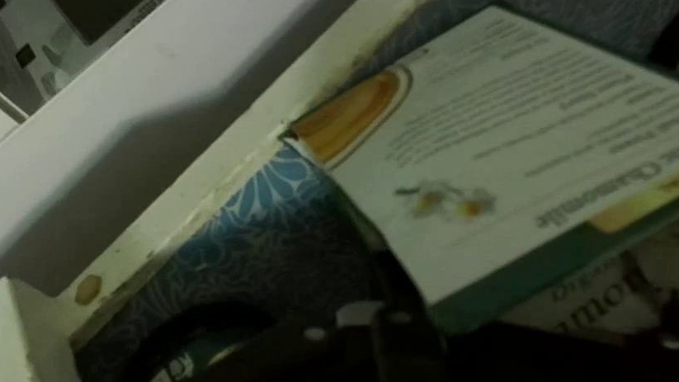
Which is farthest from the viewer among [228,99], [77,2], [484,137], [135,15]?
[77,2]

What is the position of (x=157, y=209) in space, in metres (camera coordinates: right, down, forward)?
(-0.063, 0.007, 0.205)

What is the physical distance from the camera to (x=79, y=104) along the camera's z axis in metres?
0.256

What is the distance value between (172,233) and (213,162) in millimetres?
28

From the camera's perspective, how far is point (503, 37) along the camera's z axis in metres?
0.195

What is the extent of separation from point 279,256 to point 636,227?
13.1 cm

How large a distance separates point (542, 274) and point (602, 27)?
180mm

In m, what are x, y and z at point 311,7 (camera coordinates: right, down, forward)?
(-0.014, -0.088, 0.297)

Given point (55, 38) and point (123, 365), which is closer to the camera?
point (123, 365)

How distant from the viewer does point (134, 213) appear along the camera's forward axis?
0.971ft

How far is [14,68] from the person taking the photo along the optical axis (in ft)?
0.971

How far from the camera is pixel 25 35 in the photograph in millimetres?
321

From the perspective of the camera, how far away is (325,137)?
18.6 centimetres

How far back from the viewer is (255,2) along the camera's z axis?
279 millimetres

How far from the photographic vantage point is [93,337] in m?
0.197

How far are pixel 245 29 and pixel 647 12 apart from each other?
0.174m

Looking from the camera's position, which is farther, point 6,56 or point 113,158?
point 6,56

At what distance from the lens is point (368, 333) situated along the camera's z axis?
0.124m

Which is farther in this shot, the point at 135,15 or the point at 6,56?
the point at 6,56

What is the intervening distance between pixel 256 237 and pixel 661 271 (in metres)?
0.125

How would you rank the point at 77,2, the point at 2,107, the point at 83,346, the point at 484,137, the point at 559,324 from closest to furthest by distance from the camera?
the point at 559,324 → the point at 484,137 → the point at 83,346 → the point at 2,107 → the point at 77,2

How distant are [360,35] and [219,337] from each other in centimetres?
11.1

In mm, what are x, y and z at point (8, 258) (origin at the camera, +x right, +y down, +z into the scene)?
(-155, 32, 270)
